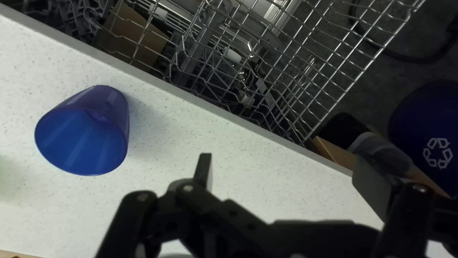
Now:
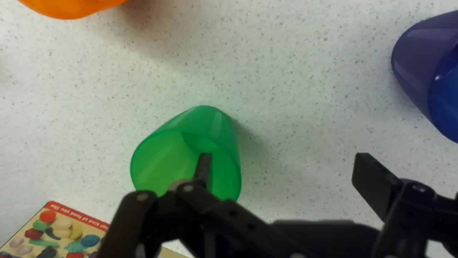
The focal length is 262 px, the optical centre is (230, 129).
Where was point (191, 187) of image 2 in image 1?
on the gripper
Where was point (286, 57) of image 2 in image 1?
[5, 103]
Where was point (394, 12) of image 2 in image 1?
[72, 79]
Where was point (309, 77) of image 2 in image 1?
[29, 117]
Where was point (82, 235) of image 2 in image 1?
out of view
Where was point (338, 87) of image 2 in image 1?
hidden
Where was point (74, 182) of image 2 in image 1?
out of view
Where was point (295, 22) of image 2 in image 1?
[1, 81]
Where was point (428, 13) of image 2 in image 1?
[95, 82]
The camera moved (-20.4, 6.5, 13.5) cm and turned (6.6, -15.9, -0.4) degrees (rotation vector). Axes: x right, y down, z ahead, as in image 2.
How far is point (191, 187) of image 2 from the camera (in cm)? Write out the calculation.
In image 1: it moves with the camera, so can't triangulate
Depth by eye ~ 11.6 cm
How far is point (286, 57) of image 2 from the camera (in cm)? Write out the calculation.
In image 1: (5, 103)
Lens distortion: small
With the camera's turn undone = (5, 103) rotated by (-6.6, 15.9, 0.4) degrees = (110, 134)
Parallax in x = 110 - 286 = -176 px
Pixels from centre = 110 - 230 = -120 px
Depth = (focal length * move right - pixels from centre * move ahead) / parallax = (262 * (-20.4) - (-120) * 13.5) / (-176) = (-5344.8 - (-1620)) / (-176) = -3724.8 / (-176) = 21.2 cm
